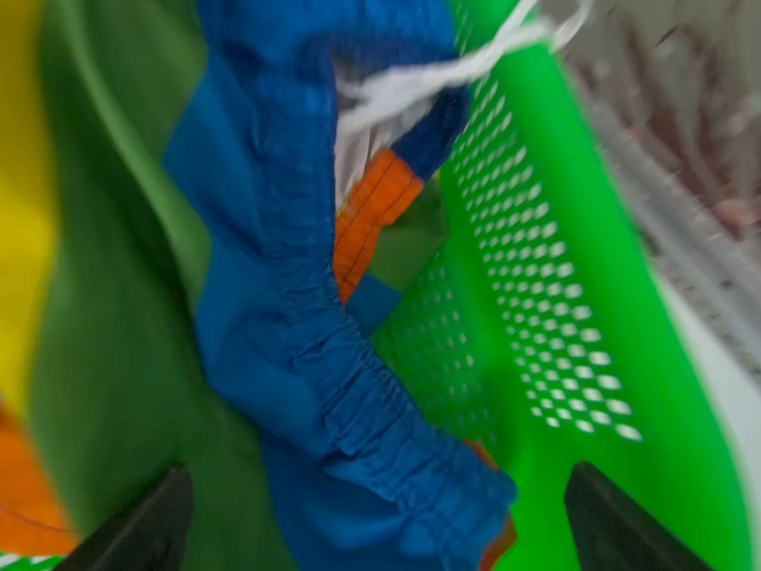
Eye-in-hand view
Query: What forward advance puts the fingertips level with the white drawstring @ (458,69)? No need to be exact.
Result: Approx. 88 millimetres.
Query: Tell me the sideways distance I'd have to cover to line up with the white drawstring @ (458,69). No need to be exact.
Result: Right 29 millimetres.
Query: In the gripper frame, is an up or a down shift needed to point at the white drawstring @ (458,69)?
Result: Up.
